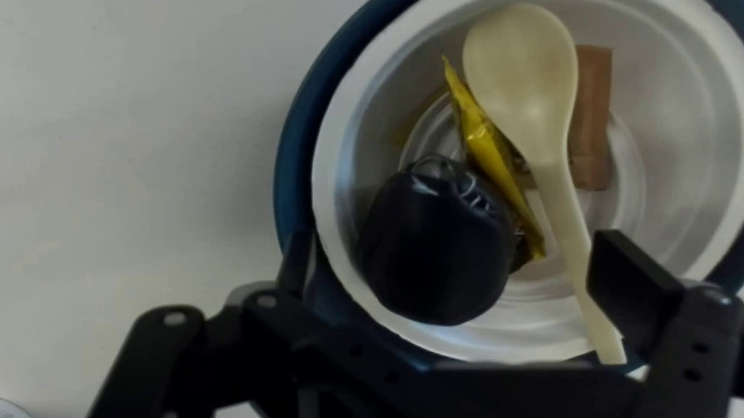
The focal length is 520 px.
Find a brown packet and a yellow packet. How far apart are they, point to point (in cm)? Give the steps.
Brown packet: at (589, 144), depth ≈ 19.2 cm
Yellow packet: at (485, 141), depth ≈ 18.3 cm
Gap across the image ≈ 4.0 cm
Depth gap = 19.2 - 18.3 = 0.9 cm
Straight-line distance = √(gap across the image² + depth gap²) = √(4.0² + 0.9²) = 4.1 cm
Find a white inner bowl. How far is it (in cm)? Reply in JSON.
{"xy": [686, 107], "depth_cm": 18.0}
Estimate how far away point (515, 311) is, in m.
0.219
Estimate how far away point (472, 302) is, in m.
0.178
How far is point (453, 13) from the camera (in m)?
0.162
